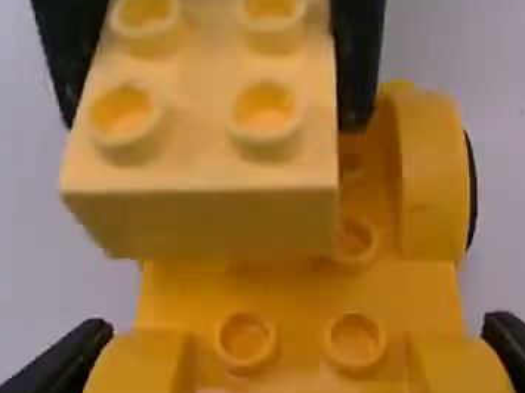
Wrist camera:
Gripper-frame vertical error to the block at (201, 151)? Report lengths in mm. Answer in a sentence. Moving 41 mm up aligns it.
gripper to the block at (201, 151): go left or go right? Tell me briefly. Confirmed: left.
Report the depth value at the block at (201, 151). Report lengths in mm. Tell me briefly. Roughly 70 mm.
